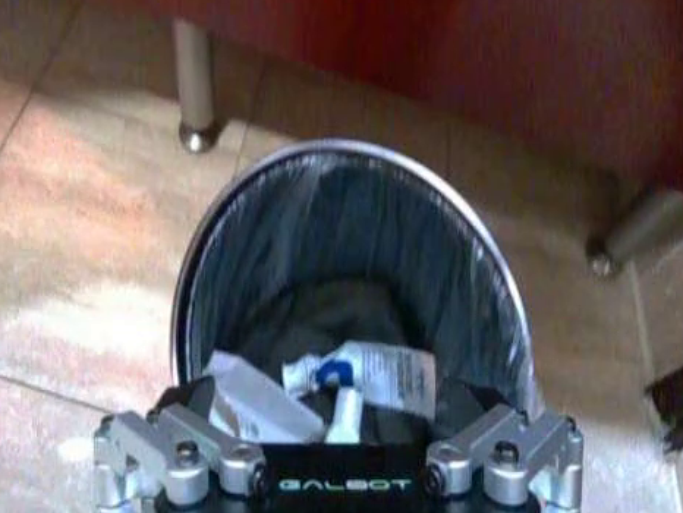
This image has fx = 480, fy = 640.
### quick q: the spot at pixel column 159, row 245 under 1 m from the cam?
yes

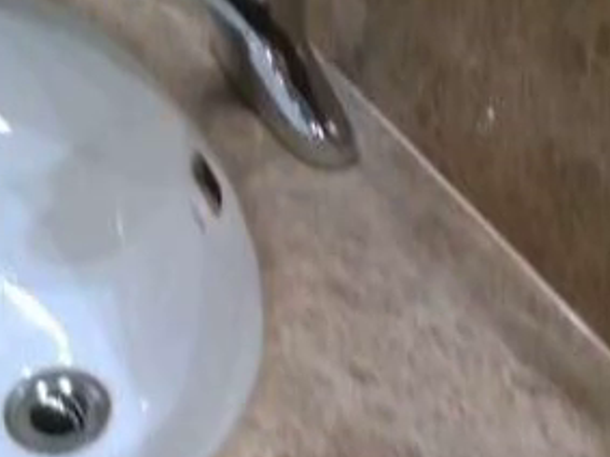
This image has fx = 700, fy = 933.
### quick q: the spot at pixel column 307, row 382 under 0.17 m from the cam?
no

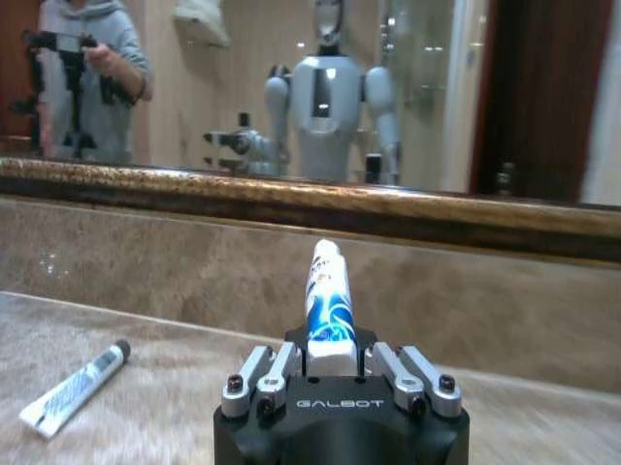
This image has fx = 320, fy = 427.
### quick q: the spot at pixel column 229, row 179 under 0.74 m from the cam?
yes

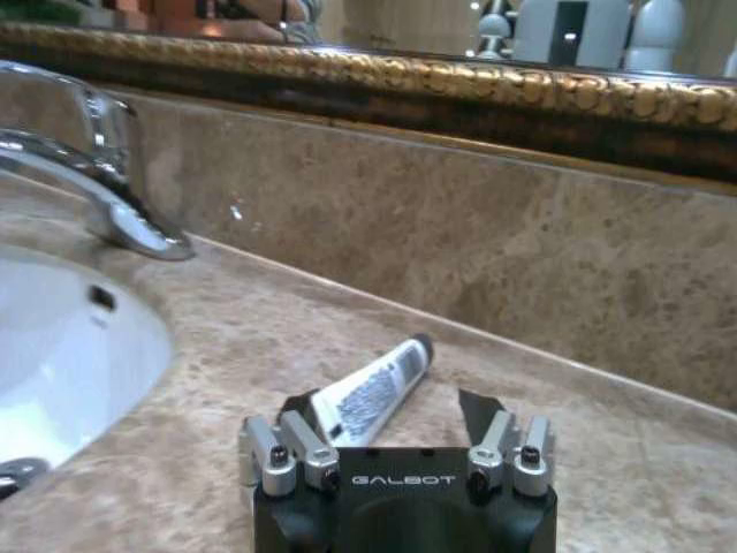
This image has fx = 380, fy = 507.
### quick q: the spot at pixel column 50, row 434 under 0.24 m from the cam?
no

